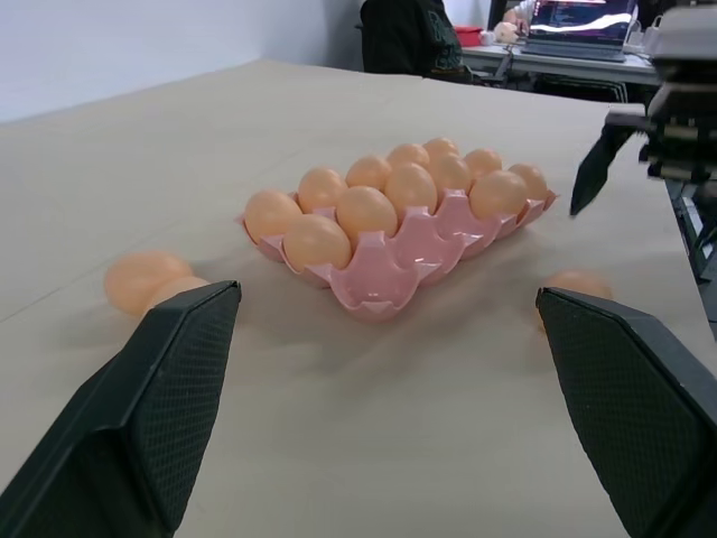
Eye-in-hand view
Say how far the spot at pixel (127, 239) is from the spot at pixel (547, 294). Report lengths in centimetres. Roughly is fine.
around 33 centimetres
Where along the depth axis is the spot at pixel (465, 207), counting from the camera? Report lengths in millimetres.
around 308 millimetres
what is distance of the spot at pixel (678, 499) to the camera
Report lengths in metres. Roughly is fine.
around 0.06 metres
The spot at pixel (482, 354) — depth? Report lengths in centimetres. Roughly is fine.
around 25 centimetres
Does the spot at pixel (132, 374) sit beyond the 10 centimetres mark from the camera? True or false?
false
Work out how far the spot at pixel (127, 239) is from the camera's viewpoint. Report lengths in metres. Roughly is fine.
around 0.34 metres
